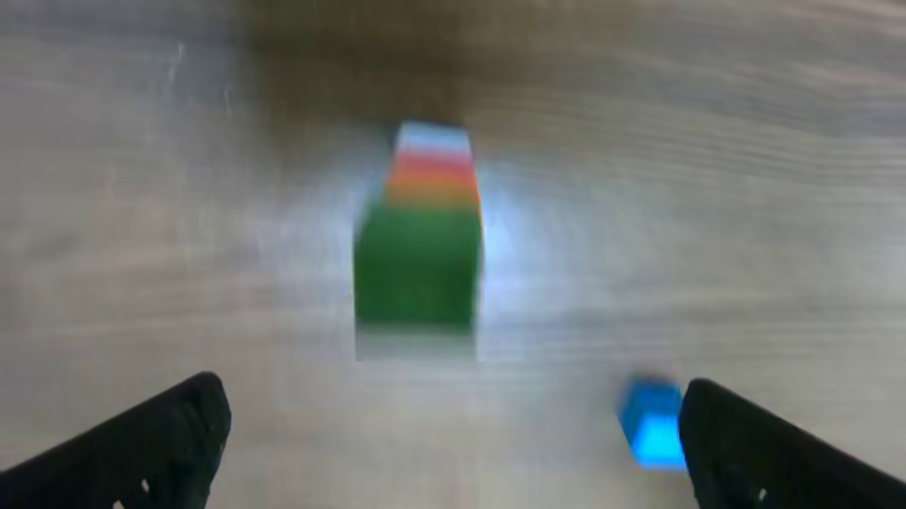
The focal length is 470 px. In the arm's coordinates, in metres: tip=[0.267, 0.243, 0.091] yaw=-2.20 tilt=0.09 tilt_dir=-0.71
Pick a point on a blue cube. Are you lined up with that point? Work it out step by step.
Blue cube: pixel (649, 412)
Where the gripper would land: (454, 230)
Gap right in the picture: about 0.094 m
Gap up in the picture: about -0.084 m
Picture right, in the arm's axes = (cos(yaw), sin(yaw)) = (cos(-2.20), sin(-2.20)) = (-0.589, -0.808)
Picture up, in the arm's axes = (-sin(yaw), cos(yaw)) = (0.808, -0.589)
Move = gap right * picture right + gap up * picture up = 0.094 * (-0.589, -0.808) + (-0.084) * (0.808, -0.589) = (-0.123, -0.026) m
Target = tip + move = (0.267, 0.243) + (-0.123, -0.026) = (0.144, 0.217) m
Length of the move = sqrt((-0.123)^2 + (-0.026)^2) = 0.126 m
Lined up (within 0.02 m)? 0.126 >= 0.02, so no
